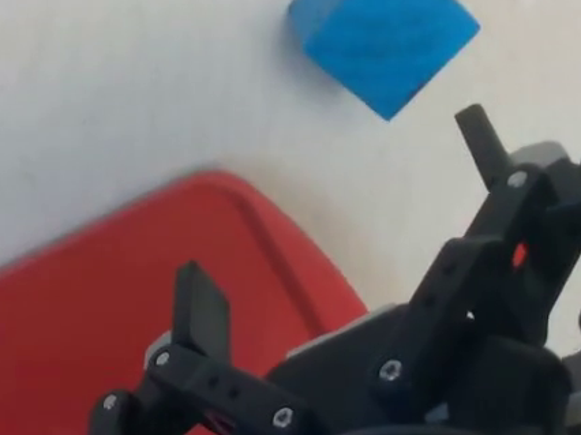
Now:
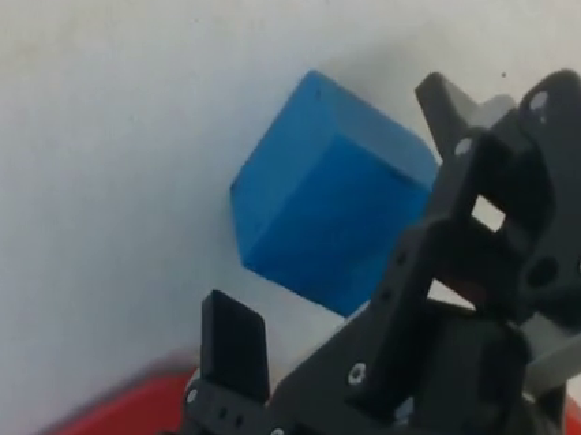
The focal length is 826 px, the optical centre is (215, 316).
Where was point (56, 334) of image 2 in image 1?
[120, 126]
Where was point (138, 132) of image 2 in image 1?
out of view
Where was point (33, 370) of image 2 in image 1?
[95, 157]
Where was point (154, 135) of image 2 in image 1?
out of view
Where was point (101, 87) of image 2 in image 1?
out of view
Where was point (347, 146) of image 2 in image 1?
out of view
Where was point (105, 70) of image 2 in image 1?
out of view
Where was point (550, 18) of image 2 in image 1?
out of view
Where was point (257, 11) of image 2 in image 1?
out of view
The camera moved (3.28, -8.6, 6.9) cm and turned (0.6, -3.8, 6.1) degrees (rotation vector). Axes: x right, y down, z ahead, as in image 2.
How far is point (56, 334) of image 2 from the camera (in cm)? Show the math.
In image 1: (120, 126)
Lens distortion: small
Corrected for the turn = (120, 126) rotated by (-0.6, 3.8, -6.1) degrees = (156, 144)
Shift in y = 144 - 334 = -190 px
Pixels from centre = 144 - 316 = -172 px
Depth = (focal length * move down - pixels from centre * move ahead) / shift = (826 * (-8.6) - (-172) * 6.9) / (-190) = (-7103.6 - (-1186.8)) / (-190) = -5916.8 / (-190) = 31.1 cm
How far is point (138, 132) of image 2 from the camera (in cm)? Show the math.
In image 1: out of view, so can't triangulate
Depth ≈ 26.7 cm
